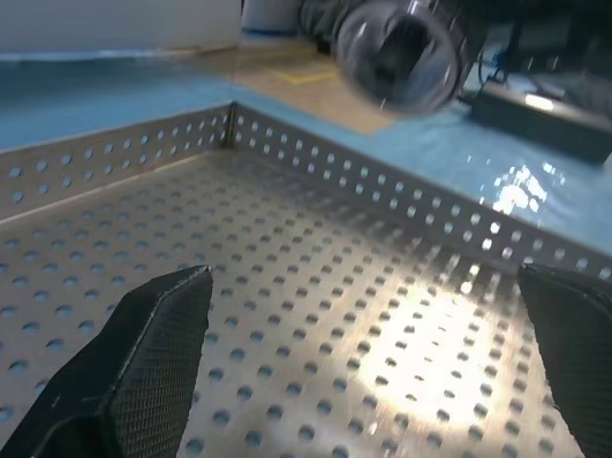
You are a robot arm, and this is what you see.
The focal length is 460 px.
1. What depth does the camera see the spot at pixel (40, 204) at, in centimetres? No need to be exact. Format: JSON
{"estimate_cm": 26}
2. What depth does the camera see the spot at pixel (12, 65) at, in centimetres? No need to be exact. Format: JSON
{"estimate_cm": 46}
3. What depth does the camera see the spot at pixel (513, 394) at, in centimetres? No need to be exact. Format: JSON
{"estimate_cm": 21}
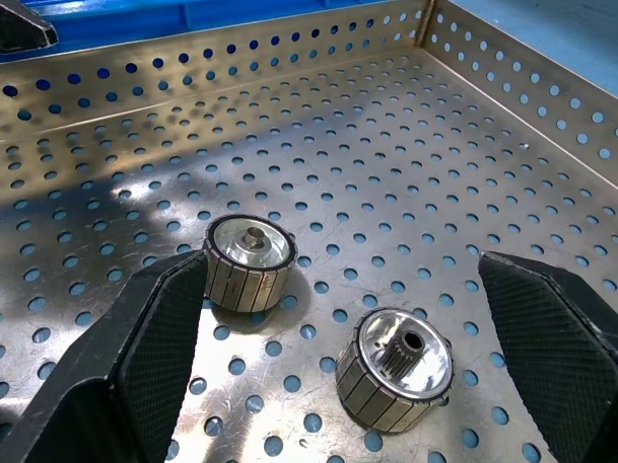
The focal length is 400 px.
4. What depth does the camera see the spot at pixel (521, 169) at, in centimetres? No need to be exact. Format: JSON
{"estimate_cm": 24}
5. What depth does the camera see the spot at pixel (297, 77) at, in centimetres? No need to be exact. Format: JSON
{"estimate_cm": 28}
6. What depth does the camera see the spot at pixel (14, 409) at, in centimetres? No need to be exact. Format: JSON
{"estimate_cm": 13}
